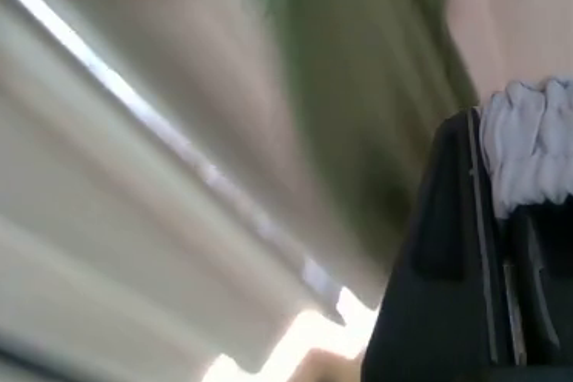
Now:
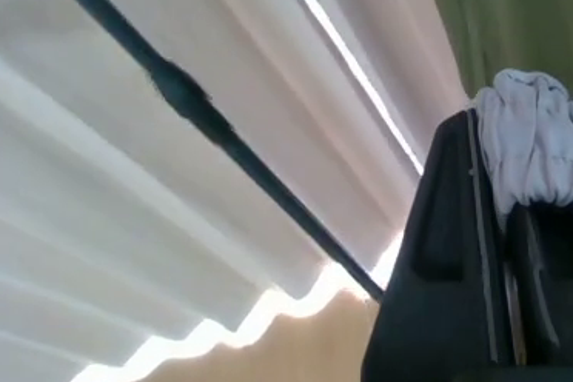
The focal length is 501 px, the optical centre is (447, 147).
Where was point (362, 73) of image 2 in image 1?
[212, 178]
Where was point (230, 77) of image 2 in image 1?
[41, 193]
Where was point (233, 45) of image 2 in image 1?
[37, 160]
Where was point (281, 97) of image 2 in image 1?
[113, 210]
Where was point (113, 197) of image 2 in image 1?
out of view
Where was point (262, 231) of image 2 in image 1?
[114, 348]
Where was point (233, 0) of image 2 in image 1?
[24, 114]
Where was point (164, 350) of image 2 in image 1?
out of view
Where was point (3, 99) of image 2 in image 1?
out of view
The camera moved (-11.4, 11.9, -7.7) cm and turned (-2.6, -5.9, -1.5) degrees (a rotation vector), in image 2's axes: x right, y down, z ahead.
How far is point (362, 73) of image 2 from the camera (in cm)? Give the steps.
In image 1: (212, 178)
Lens distortion: small
With the camera's turn undone = (212, 178) rotated by (2.6, 5.9, 1.5) degrees = (272, 149)
Shift in x = 272 − 362 = -90 px
Pixels from centre = 272 − 447 = -175 px
Depth = (focal length × move right − pixels from centre × move ahead) / shift = (501 × (-11.4) − (-175) × (-7.7)) / (-90) = (-5711.4 − 1347.5) / (-90) = -7058.9 / (-90) = 78.4 cm
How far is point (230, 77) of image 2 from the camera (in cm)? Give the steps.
In image 1: (41, 193)
Lens distortion: too large to triangulate
Depth by eye ≈ 73.0 cm
